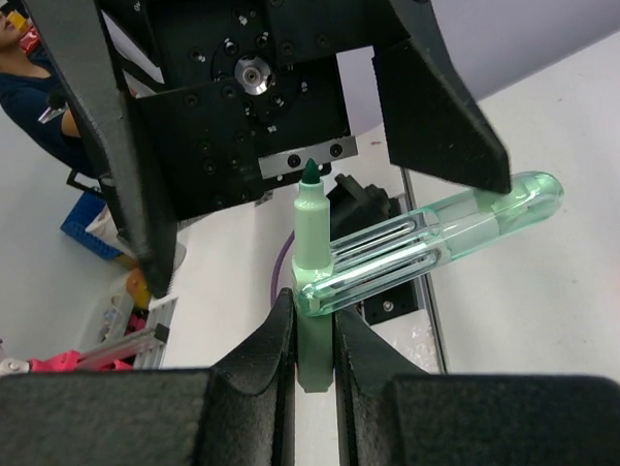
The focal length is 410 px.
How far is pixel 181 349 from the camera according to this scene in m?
0.729

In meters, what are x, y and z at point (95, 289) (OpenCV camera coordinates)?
(-1.255, 0.332, 2.390)

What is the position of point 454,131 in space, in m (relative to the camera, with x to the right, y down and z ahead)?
(0.045, -0.031, 0.125)

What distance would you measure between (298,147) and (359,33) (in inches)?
2.09

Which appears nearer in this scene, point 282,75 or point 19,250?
point 282,75

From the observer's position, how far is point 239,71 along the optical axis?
16.9 centimetres

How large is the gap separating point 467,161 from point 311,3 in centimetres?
9.0

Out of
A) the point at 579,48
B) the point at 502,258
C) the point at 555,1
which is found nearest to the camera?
the point at 502,258

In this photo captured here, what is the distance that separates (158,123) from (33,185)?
258.2cm

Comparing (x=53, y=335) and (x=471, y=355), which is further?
(x=53, y=335)

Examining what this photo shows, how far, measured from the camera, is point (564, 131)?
51.6cm

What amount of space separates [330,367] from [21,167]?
8.751ft

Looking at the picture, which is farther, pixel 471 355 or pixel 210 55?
pixel 471 355

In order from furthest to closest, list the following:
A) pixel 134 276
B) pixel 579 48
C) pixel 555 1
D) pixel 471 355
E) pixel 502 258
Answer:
pixel 134 276, pixel 579 48, pixel 555 1, pixel 502 258, pixel 471 355

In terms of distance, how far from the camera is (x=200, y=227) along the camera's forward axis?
936 mm

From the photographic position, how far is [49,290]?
217.6cm

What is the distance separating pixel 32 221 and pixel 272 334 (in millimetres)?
2579

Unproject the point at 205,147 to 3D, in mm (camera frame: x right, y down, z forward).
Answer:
(-41, -34, 161)

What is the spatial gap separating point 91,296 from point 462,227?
262.2cm

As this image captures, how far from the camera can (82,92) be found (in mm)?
113

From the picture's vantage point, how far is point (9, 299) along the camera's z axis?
2.015m

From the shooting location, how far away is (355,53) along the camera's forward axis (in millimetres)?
642

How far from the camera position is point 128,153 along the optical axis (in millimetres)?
104
